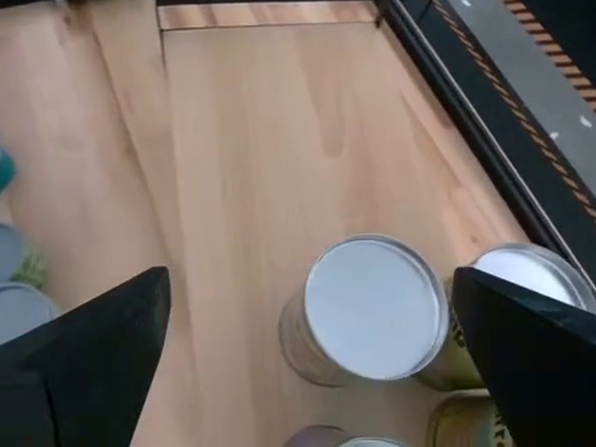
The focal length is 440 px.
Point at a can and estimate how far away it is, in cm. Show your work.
Location: (363, 326)
Edge pixels: (353, 237), (370, 378)
Size in the image = √((370 − 353)² + (378 − 237)²) = 142 px
Real size ≈ 6.6 cm
Distance from the camera = focal length × real size / size in the image = 440 × 6.6 / 142 = 20.5 cm
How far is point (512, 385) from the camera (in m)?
0.085
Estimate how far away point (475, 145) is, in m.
0.540
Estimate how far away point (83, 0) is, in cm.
57.4
